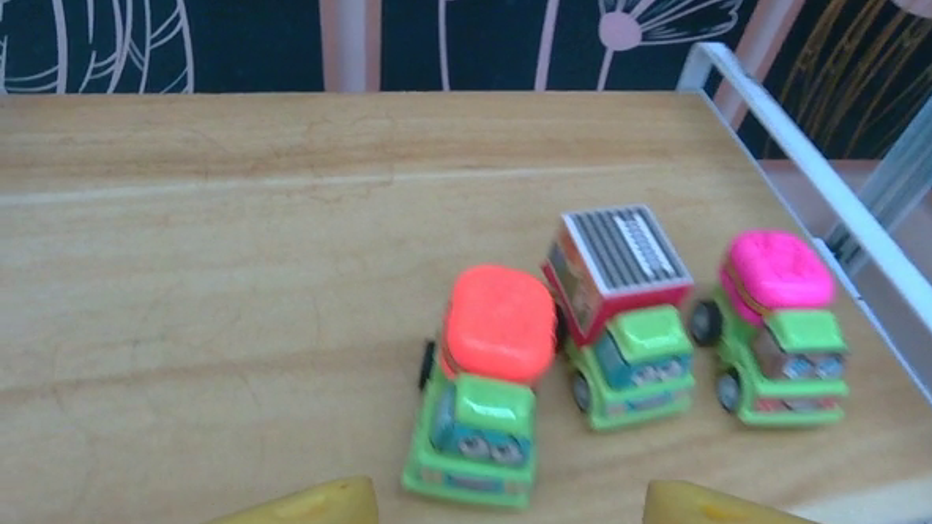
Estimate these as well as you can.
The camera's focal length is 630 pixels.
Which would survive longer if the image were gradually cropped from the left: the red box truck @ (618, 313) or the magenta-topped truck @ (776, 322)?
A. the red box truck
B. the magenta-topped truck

B. the magenta-topped truck

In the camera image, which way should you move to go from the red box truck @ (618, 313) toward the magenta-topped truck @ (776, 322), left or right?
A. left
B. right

B. right

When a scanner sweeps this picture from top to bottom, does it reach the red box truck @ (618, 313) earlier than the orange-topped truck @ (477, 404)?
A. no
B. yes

B. yes

